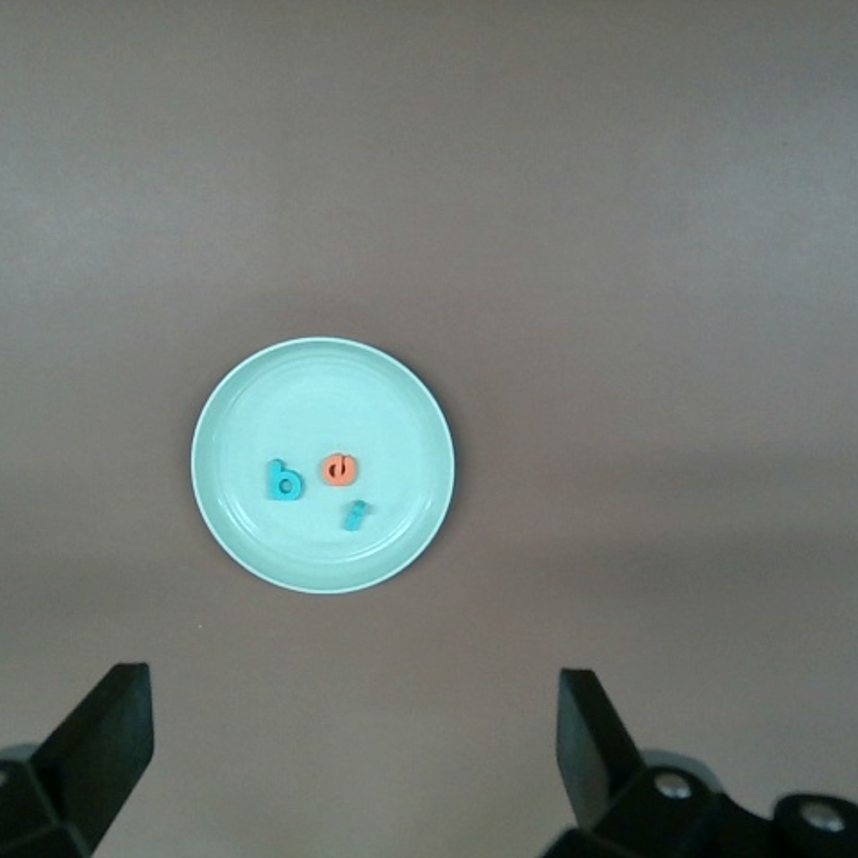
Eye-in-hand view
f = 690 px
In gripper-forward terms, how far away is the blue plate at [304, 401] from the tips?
373 millimeters.
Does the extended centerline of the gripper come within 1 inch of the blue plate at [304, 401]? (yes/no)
No.
